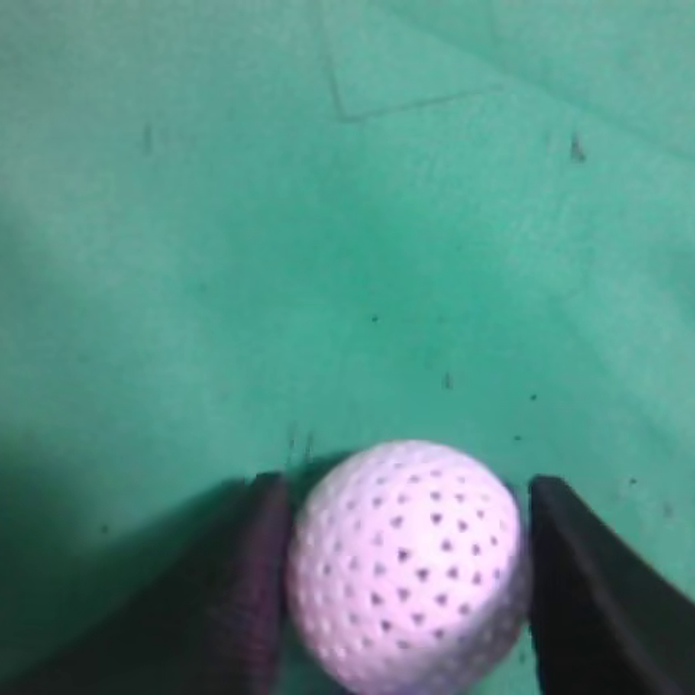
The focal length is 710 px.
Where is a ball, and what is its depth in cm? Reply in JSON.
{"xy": [407, 566], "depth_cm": 9.8}
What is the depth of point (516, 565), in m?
0.104
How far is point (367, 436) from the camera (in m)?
0.133
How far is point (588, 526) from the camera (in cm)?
9.7
